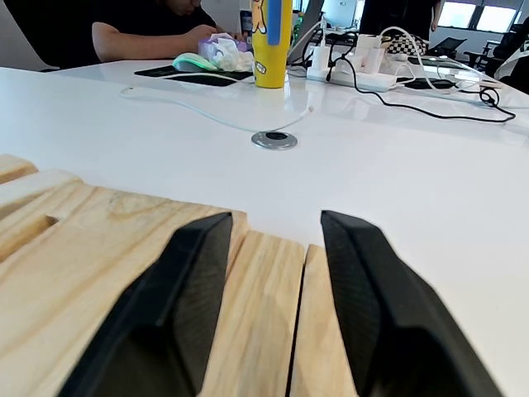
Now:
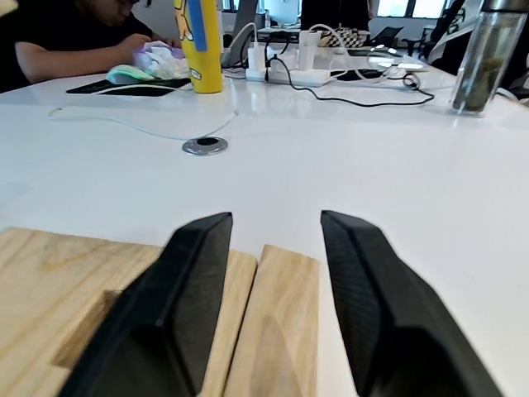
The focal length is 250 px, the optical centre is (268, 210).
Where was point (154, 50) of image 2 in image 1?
[221, 42]
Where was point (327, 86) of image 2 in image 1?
[393, 92]
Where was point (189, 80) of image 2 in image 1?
[251, 74]
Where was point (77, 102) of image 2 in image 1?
[145, 83]
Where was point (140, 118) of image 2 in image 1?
[207, 106]
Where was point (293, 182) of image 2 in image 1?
[373, 188]
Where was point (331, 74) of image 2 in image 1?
[398, 80]
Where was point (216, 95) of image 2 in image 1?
[277, 91]
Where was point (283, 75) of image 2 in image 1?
[347, 77]
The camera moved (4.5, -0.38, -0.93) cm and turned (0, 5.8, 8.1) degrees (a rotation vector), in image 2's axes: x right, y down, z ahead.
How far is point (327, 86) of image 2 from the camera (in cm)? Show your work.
Same point in image 1: (393, 92)
Lens distortion: small
Without the rotation = (393, 92) rotated by (0, -5.8, -8.1) degrees = (346, 83)
Parallax in x = 346 - 327 = 19 px
Pixels from centre = 346 - 268 = 78 px
Depth = (focal length × move right - pixels from centre × move ahead) / parallax = (250 × 4.5 - 78 × (-0.93)) / 19 = (1125 - (-72.54)) / 19 = 1197.54 / 19 = 63.0 cm
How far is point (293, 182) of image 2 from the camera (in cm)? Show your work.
Same point in image 1: (373, 188)
Lens distortion: small
Without the rotation = (373, 188) rotated by (0, -5.8, -8.1) degrees = (340, 176)
Parallax in x = 340 - 293 = 47 px
Pixels from centre = 340 - 268 = 72 px
Depth = (focal length × move right - pixels from centre × move ahead) / parallax = (250 × 4.5 - 72 × (-0.93)) / 47 = (1125 - (-66.96)) / 47 = 1191.96 / 47 = 25.4 cm
